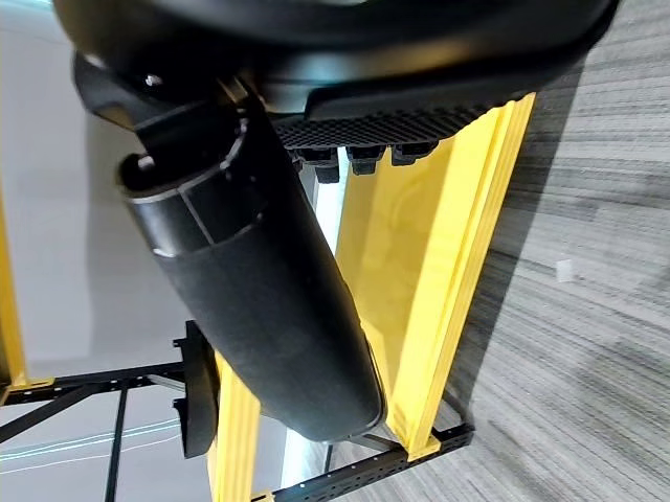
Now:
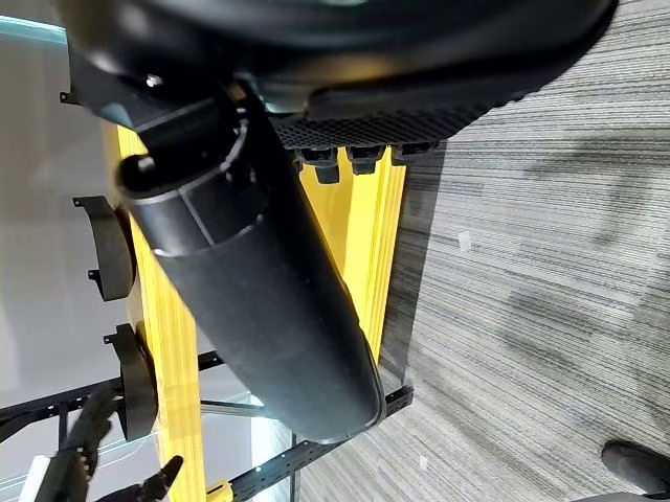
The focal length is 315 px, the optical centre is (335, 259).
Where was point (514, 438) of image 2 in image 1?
out of view
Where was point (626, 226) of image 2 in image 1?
out of view
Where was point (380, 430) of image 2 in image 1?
[428, 466]
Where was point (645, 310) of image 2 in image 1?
out of view
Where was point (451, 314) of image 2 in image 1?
[535, 352]
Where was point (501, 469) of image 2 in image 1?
out of view
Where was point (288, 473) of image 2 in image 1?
[332, 496]
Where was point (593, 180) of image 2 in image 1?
out of view
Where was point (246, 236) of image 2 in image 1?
on the gripper
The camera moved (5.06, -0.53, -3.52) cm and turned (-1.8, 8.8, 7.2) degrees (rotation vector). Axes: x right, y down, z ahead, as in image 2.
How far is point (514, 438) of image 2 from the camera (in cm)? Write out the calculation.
In image 1: out of view, so can't triangulate
Depth by eye ≈ 66.1 cm
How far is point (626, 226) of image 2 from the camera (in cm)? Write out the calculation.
In image 1: out of view, so can't triangulate
Depth by eye ≈ 49.7 cm
